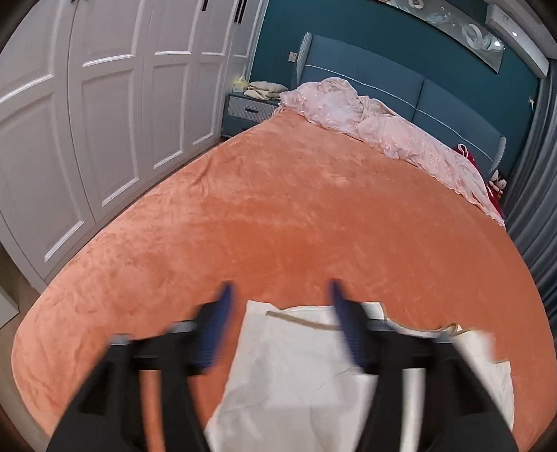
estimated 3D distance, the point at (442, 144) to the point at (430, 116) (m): 0.319
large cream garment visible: true
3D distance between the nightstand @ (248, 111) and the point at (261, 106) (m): 0.123
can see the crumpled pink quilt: true
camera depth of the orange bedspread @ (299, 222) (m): 0.446
